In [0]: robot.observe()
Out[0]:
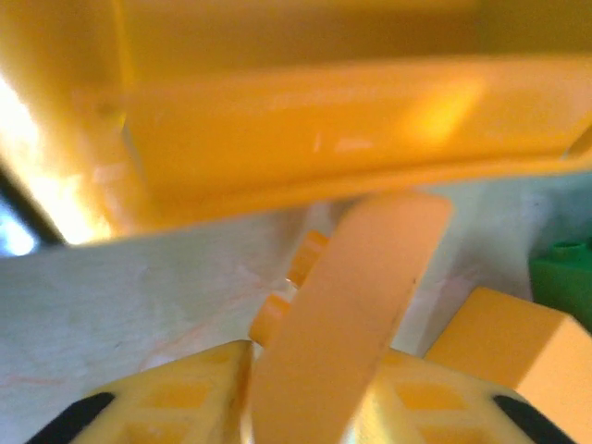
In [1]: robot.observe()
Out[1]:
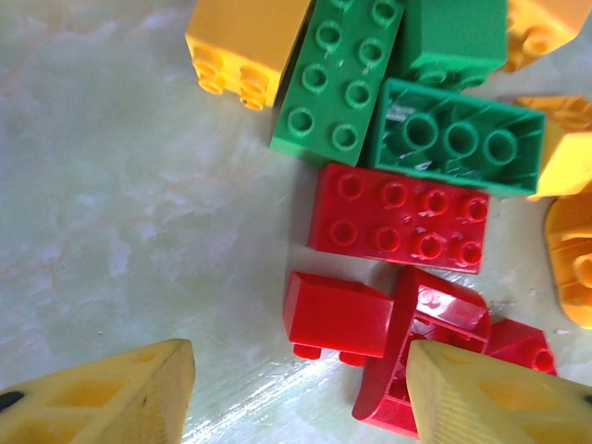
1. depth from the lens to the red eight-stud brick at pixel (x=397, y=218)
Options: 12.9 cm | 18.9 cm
12.9 cm
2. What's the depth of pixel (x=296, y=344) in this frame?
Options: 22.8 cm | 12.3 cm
12.3 cm
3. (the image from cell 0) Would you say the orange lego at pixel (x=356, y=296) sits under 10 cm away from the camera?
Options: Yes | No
Yes
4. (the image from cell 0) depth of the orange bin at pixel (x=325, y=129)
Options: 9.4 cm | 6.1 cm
6.1 cm
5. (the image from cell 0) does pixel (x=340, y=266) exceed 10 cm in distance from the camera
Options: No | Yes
No
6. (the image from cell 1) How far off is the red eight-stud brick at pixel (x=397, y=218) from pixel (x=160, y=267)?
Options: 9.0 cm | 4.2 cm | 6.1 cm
9.0 cm
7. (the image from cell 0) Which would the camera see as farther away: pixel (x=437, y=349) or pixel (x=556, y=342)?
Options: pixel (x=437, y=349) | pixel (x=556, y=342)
pixel (x=437, y=349)
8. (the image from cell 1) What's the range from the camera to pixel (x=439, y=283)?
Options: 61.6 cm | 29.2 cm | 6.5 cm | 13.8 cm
13.8 cm
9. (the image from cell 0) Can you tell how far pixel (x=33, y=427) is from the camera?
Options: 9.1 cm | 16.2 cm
9.1 cm
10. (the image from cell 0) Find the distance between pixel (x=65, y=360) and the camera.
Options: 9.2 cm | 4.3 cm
9.2 cm
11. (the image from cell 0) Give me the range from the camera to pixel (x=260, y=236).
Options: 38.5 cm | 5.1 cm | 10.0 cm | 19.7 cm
10.0 cm
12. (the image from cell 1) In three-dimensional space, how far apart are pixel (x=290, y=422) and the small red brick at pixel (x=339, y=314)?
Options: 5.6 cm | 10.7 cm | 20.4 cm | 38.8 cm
5.6 cm
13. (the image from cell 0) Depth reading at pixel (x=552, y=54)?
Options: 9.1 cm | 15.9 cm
9.1 cm
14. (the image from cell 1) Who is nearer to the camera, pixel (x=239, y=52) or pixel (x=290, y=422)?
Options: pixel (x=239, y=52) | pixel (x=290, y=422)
pixel (x=239, y=52)
